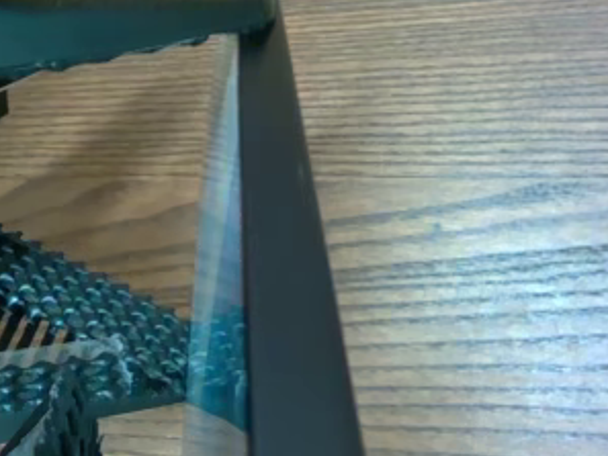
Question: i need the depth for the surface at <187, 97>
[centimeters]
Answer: 30.9 cm.

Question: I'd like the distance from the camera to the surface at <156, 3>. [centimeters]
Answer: 8.9 cm.

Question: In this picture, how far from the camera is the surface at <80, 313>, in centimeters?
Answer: 14.5 cm.

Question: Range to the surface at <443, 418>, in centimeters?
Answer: 25.3 cm.

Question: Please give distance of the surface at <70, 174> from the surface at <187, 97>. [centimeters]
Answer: 6.9 cm.

